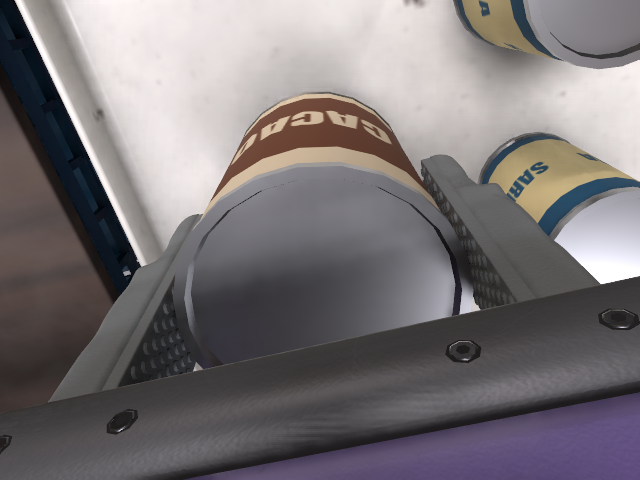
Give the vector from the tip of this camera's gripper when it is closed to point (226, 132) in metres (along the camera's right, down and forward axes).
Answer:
(-0.048, -0.046, 0.067)

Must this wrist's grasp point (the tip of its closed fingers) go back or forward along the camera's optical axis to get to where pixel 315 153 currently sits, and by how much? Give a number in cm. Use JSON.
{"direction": "back", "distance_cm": 6.0}

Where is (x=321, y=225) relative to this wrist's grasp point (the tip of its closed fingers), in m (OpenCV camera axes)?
(0.001, 0.006, -0.062)

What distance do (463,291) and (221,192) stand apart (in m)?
0.069

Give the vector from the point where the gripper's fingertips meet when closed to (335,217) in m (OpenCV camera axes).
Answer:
(0.004, 0.004, -0.063)

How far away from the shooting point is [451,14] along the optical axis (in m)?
0.229

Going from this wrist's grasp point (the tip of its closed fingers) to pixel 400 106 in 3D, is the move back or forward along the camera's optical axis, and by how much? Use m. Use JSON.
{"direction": "forward", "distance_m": 0.062}

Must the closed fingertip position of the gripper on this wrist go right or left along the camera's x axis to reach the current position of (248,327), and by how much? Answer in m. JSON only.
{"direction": "left", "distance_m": 0.020}

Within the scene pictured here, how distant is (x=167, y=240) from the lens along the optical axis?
278 millimetres

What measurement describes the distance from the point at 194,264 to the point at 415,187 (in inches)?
2.38

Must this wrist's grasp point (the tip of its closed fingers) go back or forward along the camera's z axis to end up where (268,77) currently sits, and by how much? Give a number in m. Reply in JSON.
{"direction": "forward", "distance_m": 0.055}

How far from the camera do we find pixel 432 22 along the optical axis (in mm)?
230

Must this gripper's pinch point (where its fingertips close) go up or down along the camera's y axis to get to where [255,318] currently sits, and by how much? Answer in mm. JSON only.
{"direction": "down", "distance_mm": 31}

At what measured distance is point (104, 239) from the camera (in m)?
0.295

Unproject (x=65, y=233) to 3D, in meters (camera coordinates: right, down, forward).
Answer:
(-0.139, -0.004, 0.267)

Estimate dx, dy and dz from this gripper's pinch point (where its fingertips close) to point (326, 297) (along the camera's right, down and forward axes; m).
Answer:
(0.002, 0.025, -0.052)

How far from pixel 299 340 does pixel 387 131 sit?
9.2 cm

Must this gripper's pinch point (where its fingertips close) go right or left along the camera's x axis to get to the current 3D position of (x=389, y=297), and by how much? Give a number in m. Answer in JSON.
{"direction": "right", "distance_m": 0.019}

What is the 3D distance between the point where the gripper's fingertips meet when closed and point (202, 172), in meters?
0.102

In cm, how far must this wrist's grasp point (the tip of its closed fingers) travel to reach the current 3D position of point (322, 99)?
4.8
